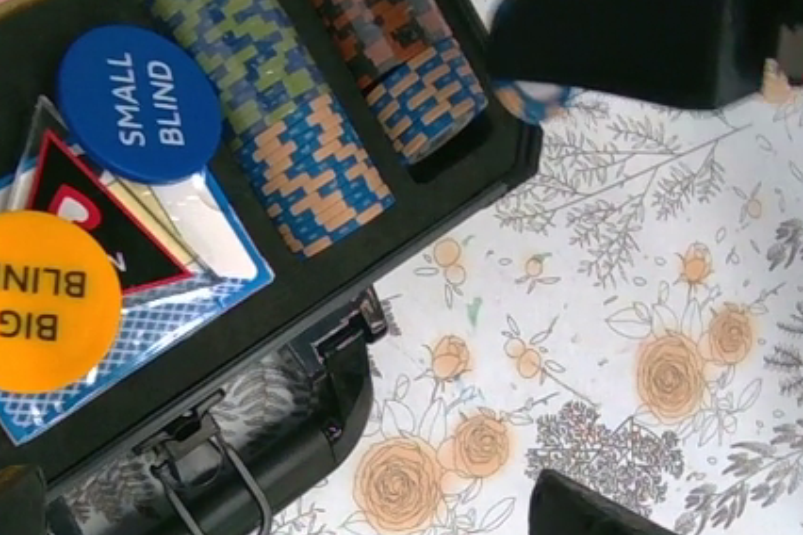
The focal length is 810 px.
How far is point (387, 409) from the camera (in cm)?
32.9
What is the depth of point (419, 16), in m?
0.259
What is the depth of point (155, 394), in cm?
24.4
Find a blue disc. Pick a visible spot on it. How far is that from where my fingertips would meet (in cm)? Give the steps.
Where the fingertips would meet: at (280, 486), depth ≈ 14.9 cm
Blue disc: at (140, 106), depth ≈ 22.9 cm
Forward = object depth − fingertip depth = 22.9 − 14.9 = 8.0 cm
Right of the fingertips ≈ -4.1 cm
Down from the fingertips ≈ -9.7 cm
Total distance = √(forward² + right² + down²) = √(8.0² + (-4.1)² + (-9.7)²) = 13.2 cm
